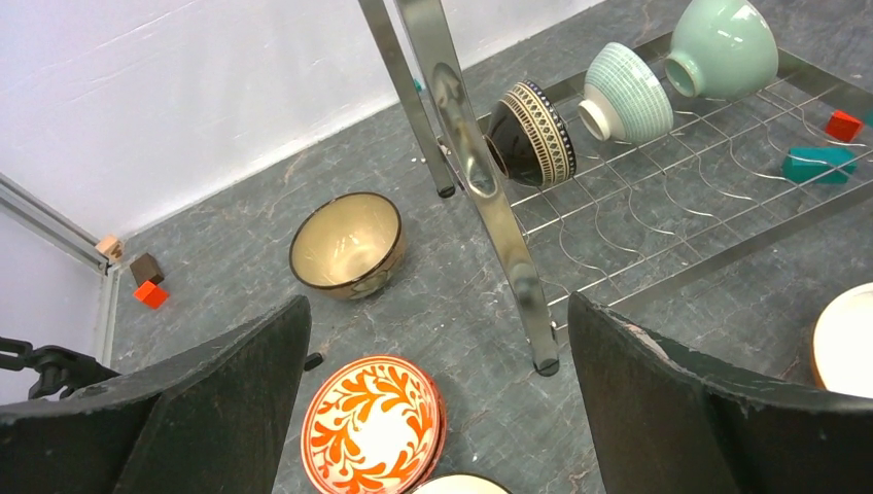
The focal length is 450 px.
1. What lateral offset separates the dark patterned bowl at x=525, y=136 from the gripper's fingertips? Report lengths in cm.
Right by 8.0 centimetres
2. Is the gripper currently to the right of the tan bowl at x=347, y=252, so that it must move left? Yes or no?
Yes
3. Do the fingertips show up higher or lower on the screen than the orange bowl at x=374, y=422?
Higher
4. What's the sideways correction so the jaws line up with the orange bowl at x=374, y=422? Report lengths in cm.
Left by 5.9 centimetres
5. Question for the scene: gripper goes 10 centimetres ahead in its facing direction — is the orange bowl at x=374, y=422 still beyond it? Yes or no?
No
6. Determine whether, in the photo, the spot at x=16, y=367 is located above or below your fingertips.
Below
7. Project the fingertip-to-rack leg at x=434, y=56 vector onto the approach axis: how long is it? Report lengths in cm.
About 13.6 centimetres
